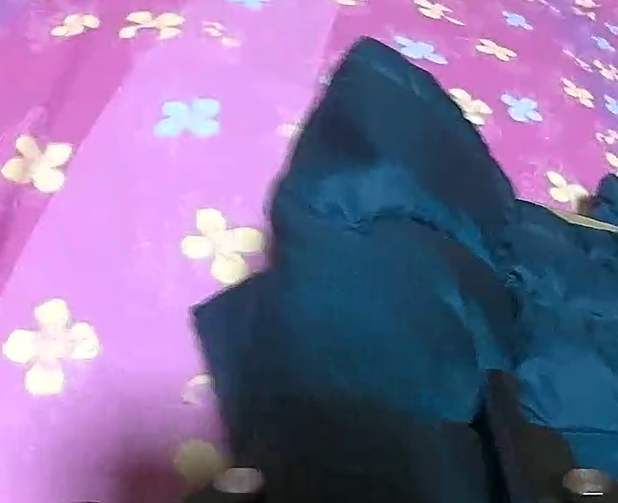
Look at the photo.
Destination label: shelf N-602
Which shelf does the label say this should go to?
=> The label says it should go to shelf N-602.
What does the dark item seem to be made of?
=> It seems to be made of a smooth, slightly shiny fabric.
Please tell me whether the spot at pixel column 170, row 188 or the spot at pixel column 68, row 404 is farther from the camera.
=> spot at pixel column 170, row 188
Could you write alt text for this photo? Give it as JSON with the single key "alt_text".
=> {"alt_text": "A dark teal piece of fabric lying on a pink cloth with yellow and blue flowers."}
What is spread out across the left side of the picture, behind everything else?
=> A flower-patterned cloth
